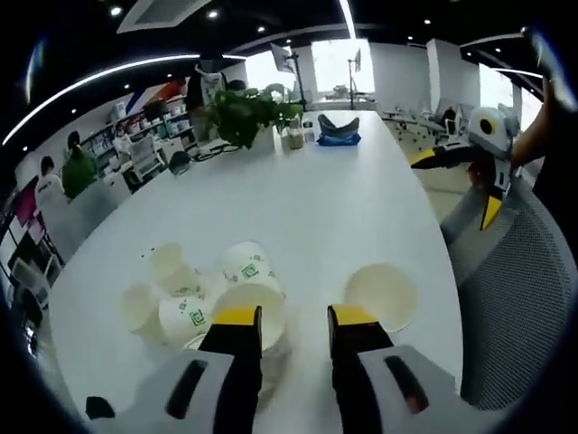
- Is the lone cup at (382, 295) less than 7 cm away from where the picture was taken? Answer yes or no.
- no
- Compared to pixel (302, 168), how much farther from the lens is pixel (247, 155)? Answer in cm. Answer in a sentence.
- It's 20.2 cm deeper.
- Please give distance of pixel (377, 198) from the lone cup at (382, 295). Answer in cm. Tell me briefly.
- Best guess: 29.1 cm.
